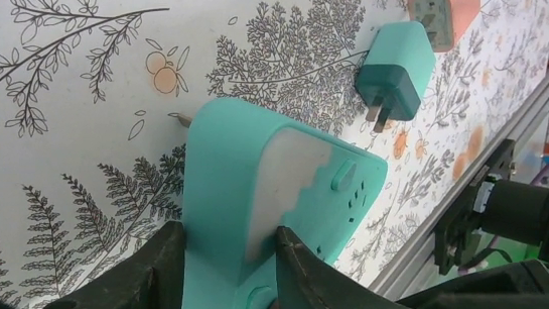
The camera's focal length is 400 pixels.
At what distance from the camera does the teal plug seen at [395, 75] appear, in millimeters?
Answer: 217 millimeters
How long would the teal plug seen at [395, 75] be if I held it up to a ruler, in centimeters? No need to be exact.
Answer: 6 centimeters
